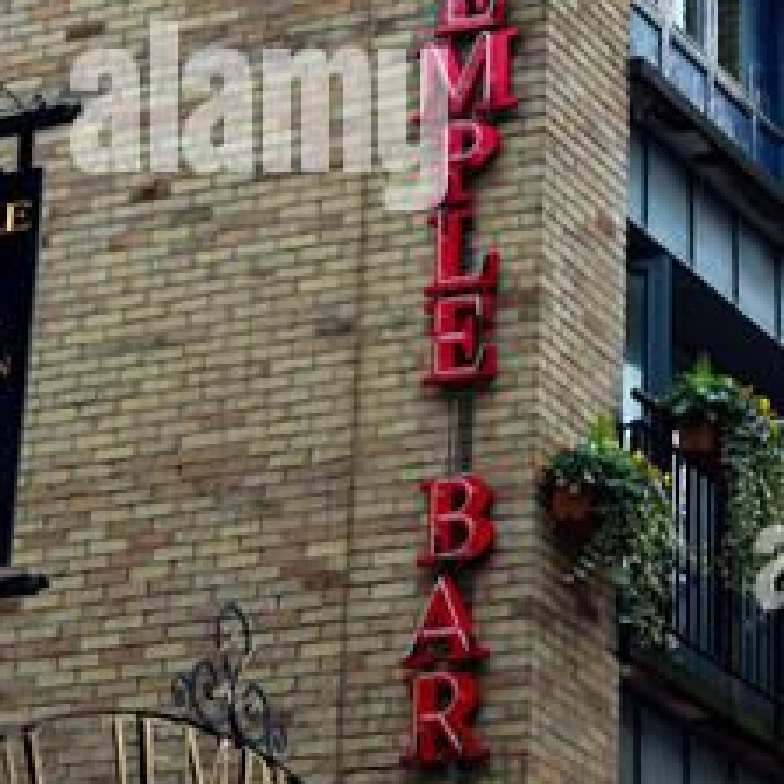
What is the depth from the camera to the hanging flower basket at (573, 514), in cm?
2159.4
